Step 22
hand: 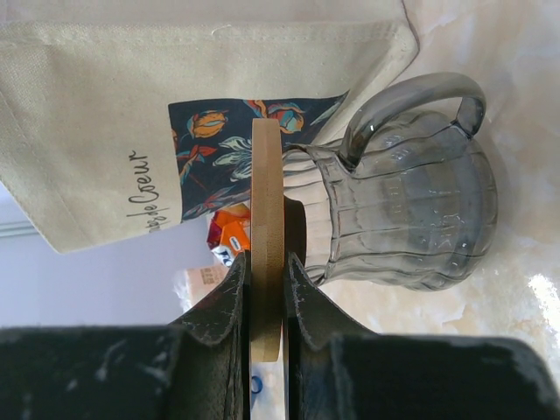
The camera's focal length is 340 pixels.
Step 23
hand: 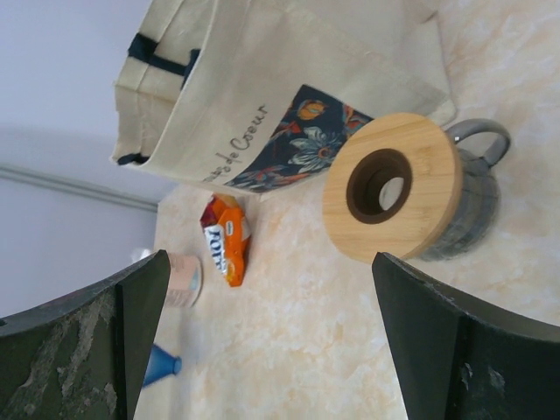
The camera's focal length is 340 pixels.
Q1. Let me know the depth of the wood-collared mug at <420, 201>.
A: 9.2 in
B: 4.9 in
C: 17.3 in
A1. A

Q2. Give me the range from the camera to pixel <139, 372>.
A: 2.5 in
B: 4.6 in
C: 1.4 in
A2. B

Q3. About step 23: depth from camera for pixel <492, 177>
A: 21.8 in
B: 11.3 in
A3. B

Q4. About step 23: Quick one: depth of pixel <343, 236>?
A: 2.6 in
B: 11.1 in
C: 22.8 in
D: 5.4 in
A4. B

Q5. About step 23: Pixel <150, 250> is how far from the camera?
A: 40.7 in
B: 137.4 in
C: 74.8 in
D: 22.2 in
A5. A

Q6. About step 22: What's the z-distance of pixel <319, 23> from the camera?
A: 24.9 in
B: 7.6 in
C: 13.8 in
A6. B

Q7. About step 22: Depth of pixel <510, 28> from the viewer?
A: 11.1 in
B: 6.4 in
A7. B

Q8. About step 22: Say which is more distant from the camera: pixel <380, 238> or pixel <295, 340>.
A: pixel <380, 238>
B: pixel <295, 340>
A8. A

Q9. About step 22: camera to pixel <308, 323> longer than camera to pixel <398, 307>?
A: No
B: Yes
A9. A

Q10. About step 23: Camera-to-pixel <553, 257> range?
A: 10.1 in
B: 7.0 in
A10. A

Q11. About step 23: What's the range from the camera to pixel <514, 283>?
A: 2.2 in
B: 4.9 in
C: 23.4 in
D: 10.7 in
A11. D

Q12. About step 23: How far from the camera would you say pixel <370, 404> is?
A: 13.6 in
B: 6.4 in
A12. A

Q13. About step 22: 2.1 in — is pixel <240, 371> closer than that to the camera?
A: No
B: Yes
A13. A

